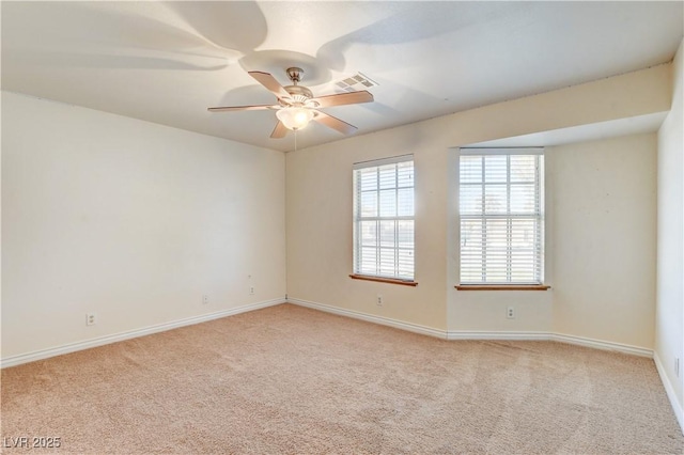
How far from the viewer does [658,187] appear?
285cm

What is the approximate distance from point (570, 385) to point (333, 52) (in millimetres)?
3093

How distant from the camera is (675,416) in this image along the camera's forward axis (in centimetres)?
210

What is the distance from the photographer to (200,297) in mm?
4281

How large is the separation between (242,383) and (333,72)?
8.53 ft

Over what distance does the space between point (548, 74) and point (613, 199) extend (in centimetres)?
150

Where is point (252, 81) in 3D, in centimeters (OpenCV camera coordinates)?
(-75, -122, 269)

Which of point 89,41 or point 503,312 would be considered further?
point 503,312

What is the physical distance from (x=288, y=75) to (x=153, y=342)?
3119 millimetres

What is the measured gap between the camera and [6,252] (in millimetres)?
2900

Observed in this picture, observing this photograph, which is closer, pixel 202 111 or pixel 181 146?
pixel 202 111

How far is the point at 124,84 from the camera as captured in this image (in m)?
2.78

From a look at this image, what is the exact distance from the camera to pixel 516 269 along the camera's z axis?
358 cm

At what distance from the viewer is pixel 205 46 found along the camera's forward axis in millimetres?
2170

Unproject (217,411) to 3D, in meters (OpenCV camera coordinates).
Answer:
(-0.85, 1.26, 2.19)

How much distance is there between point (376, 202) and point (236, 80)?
2295 mm

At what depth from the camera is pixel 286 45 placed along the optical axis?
2.15 m

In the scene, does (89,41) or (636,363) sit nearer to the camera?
(89,41)

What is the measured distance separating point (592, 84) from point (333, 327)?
141 inches

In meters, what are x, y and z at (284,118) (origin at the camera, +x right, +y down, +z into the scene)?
(-0.43, -0.83, 2.42)

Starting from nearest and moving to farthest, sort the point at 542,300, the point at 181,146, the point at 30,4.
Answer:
1. the point at 30,4
2. the point at 542,300
3. the point at 181,146

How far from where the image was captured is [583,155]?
3.30 meters

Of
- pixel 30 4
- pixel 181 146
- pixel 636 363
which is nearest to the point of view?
pixel 30 4
